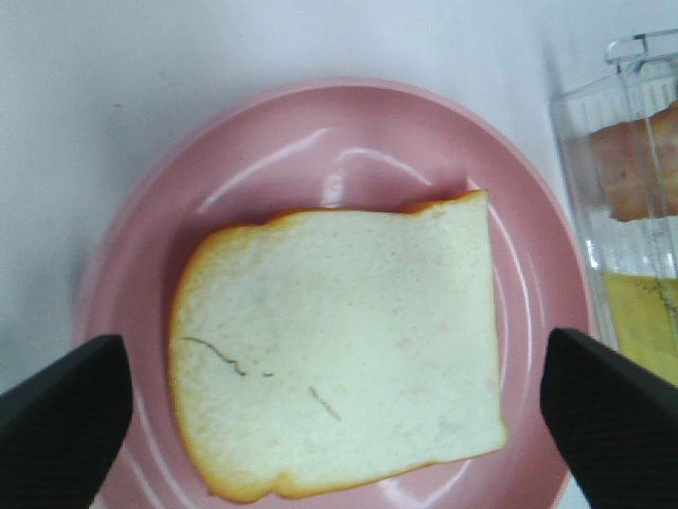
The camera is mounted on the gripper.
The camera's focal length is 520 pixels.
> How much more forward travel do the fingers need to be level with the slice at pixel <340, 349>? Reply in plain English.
Along the gripper's pointing direction, the slice at pixel <340, 349> lies ahead of the fingertips by 5.5cm.
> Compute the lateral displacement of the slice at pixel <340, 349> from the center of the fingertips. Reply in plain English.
Measured left/right from the fingertips, the slice at pixel <340, 349> sits 0.2cm right.
